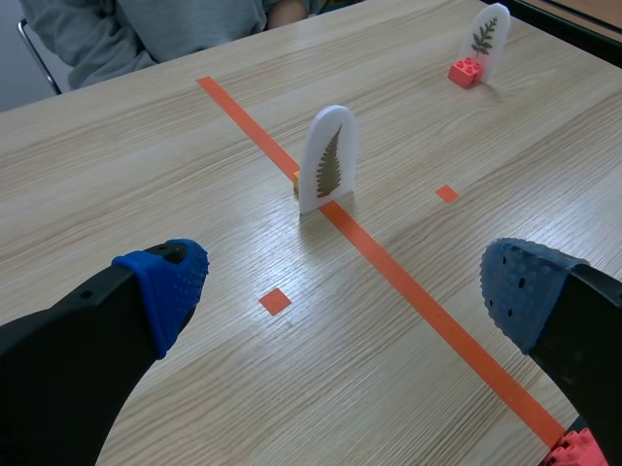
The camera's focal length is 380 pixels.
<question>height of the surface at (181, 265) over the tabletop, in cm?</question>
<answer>around 20.7 cm</answer>
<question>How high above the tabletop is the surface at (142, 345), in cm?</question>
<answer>around 20.3 cm</answer>
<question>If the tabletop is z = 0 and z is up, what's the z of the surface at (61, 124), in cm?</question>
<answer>around 0.0 cm</answer>
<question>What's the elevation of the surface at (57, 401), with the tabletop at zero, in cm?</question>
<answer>around 21.9 cm</answer>
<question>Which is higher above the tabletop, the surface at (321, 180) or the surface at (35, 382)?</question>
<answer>the surface at (35, 382)</answer>
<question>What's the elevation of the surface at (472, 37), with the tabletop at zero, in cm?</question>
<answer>around 4.4 cm</answer>
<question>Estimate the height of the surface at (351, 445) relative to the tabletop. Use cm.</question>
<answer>around 0.0 cm</answer>
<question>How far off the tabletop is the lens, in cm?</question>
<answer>around 29.2 cm</answer>
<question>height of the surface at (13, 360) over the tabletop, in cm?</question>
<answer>around 23.2 cm</answer>
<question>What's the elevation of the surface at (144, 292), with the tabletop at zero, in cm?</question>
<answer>around 21.3 cm</answer>
